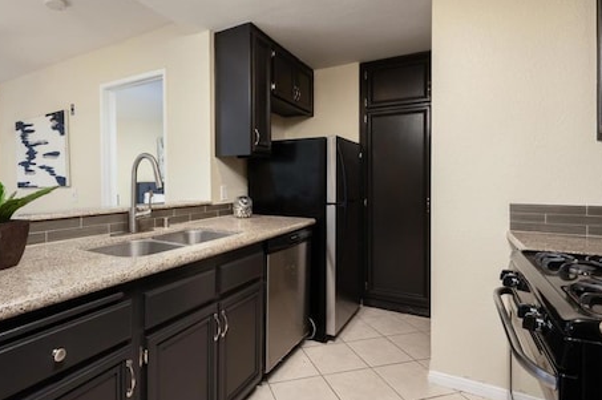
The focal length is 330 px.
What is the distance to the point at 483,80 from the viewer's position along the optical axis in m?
1.90

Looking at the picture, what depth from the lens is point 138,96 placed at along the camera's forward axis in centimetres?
354

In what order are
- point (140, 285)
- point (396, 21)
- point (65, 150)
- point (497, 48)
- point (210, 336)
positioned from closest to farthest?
point (140, 285) < point (210, 336) < point (497, 48) < point (396, 21) < point (65, 150)

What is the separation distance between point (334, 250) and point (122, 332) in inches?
66.7

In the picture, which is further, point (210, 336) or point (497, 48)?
point (497, 48)

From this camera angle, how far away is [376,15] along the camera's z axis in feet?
7.19

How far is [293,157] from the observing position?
2.56 metres

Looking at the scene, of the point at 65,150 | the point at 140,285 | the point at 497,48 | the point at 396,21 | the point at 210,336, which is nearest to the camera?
the point at 140,285

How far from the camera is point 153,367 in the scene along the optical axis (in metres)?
1.18

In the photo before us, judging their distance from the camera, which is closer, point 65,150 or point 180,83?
point 180,83

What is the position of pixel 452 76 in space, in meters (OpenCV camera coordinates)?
(0.85, -0.72, 1.95)

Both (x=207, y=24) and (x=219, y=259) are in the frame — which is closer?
(x=219, y=259)

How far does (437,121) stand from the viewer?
6.62 ft

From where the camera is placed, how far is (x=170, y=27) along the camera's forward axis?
2.44 metres

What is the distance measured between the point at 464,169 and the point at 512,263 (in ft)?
2.00

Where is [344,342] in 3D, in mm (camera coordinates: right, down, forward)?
(294, 1037, 2592)

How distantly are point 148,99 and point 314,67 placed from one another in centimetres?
207

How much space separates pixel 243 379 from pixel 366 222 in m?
1.86

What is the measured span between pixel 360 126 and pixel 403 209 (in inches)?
33.8

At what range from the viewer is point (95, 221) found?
1.65 m

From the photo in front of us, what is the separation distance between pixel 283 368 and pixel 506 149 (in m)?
1.85

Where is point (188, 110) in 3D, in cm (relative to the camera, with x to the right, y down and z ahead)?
(-90, -71, 242)

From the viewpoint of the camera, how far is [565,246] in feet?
5.28
